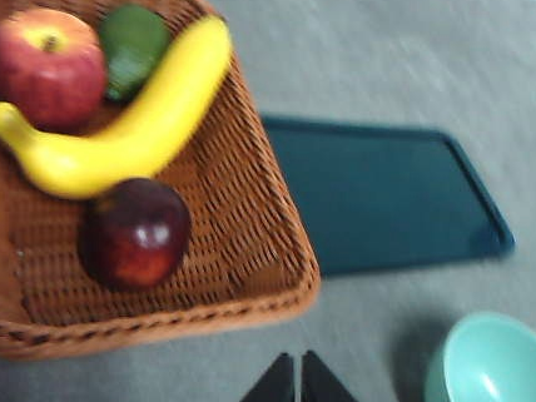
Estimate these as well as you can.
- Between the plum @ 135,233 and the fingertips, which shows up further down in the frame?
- the fingertips
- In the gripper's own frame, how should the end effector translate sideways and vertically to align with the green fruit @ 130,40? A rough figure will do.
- left 12 centimetres, up 6 centimetres
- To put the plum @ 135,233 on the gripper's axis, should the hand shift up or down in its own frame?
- down
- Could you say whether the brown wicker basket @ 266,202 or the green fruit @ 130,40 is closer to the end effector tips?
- the brown wicker basket
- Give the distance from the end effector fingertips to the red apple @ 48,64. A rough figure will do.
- approx. 28 centimetres
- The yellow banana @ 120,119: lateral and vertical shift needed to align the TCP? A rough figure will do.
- left 12 centimetres, up 1 centimetre
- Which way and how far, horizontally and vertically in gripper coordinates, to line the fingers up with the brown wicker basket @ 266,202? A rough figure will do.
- left 2 centimetres, down 4 centimetres
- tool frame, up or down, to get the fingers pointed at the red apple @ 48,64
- up
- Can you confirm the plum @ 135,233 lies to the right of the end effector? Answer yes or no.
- no
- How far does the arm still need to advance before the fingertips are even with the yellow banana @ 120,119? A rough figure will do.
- approx. 27 centimetres
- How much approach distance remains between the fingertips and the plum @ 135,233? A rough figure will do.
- approx. 18 centimetres
